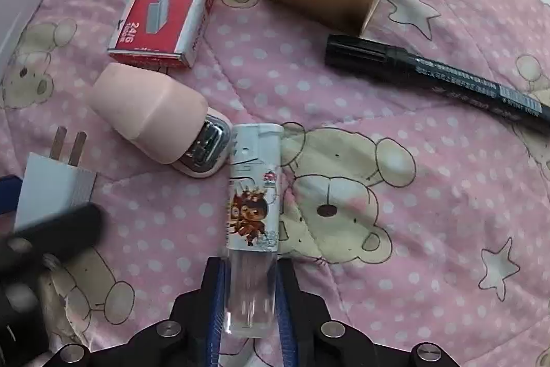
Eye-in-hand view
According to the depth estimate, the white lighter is 4.6 inches from the camera.
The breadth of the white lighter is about 0.7 inches.
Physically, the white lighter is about 3.3 inches in length.
